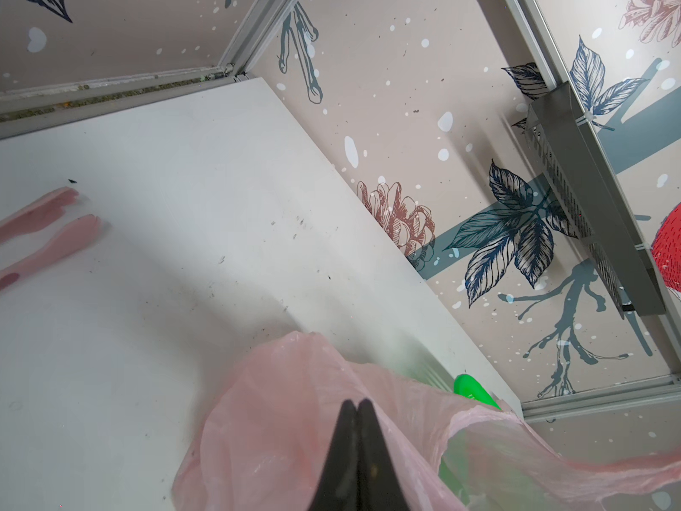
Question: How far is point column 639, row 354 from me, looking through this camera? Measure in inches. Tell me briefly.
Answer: Point column 639, row 354 lies at roughly 28.0 inches from the camera.

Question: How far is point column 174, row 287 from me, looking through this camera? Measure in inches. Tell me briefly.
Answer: Point column 174, row 287 lies at roughly 11.8 inches from the camera.

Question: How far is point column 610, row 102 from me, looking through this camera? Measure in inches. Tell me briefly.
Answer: Point column 610, row 102 lies at roughly 18.5 inches from the camera.

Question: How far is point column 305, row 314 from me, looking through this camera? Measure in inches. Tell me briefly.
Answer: Point column 305, row 314 lies at roughly 16.0 inches from the camera.

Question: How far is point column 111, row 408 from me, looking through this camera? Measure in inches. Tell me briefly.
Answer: Point column 111, row 408 lies at roughly 9.1 inches from the camera.

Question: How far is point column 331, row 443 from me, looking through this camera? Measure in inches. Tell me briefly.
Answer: Point column 331, row 443 lies at roughly 3.0 inches from the camera.

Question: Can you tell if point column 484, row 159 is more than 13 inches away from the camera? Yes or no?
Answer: Yes

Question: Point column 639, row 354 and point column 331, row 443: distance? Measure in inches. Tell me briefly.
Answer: distance from point column 639, row 354 to point column 331, row 443 is roughly 40.3 inches

